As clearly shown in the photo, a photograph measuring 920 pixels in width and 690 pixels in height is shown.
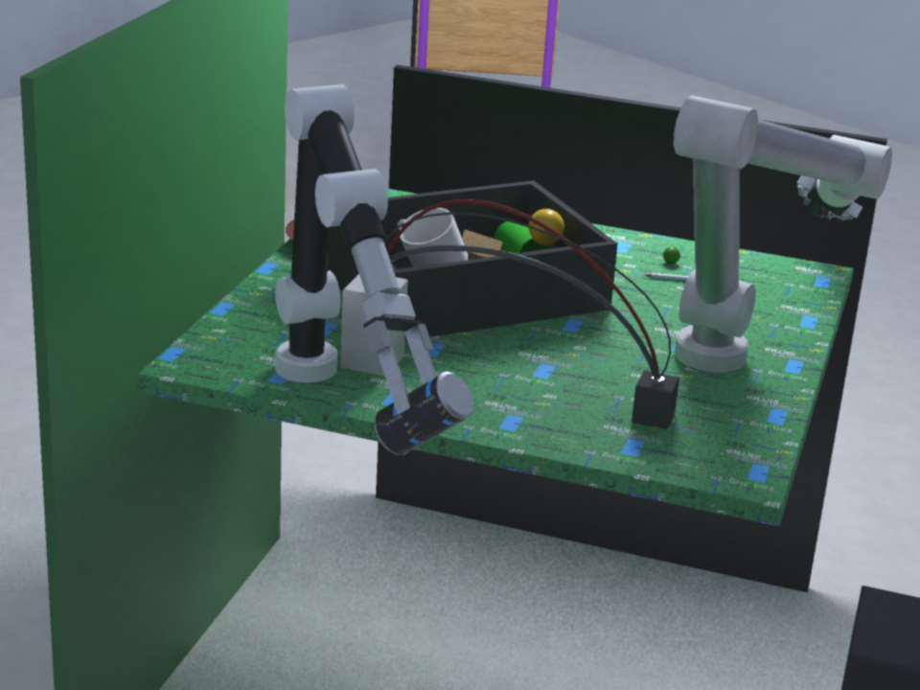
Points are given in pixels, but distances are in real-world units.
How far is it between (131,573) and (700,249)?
1175 mm

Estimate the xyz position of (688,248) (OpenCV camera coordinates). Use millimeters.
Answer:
(416, -175, 3128)

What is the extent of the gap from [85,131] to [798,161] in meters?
1.073

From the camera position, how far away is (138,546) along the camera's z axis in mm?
3036

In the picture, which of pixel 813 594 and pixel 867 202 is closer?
pixel 867 202

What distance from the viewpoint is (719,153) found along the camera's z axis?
2419mm

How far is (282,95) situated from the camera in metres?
3.290

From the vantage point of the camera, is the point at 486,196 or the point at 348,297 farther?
the point at 486,196

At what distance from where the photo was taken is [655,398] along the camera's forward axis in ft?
8.150

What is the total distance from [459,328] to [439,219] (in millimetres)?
183

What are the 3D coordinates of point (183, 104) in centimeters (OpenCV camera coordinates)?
(-46.3, -40.2, 287.9)

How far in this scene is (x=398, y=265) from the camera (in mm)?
2973

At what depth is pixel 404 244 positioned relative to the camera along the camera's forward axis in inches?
107.91

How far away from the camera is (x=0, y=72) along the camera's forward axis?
6.235 meters

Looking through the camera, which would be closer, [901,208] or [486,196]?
[486,196]

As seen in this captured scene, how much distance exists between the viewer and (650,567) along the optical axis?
3.726 meters

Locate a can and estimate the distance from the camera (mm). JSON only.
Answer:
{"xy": [425, 414], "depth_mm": 2176}

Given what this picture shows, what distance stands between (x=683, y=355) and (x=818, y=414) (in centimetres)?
90.6
